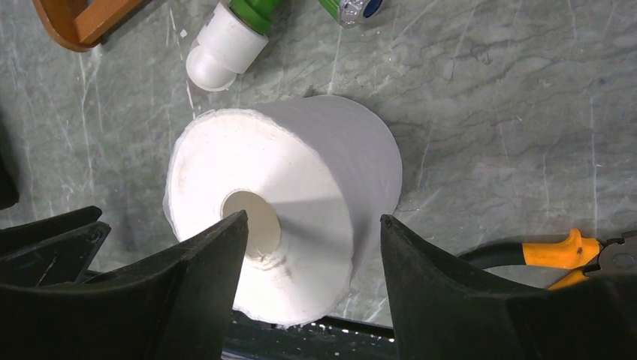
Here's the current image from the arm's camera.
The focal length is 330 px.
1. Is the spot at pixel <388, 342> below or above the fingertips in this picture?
In the picture, the spot at pixel <388, 342> is below the fingertips.
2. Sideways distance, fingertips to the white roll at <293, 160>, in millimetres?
Maybe 7 millimetres left.
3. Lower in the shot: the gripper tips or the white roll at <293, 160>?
The gripper tips are lower in the shot.
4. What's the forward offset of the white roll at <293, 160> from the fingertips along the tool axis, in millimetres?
About 10 millimetres along the axis.
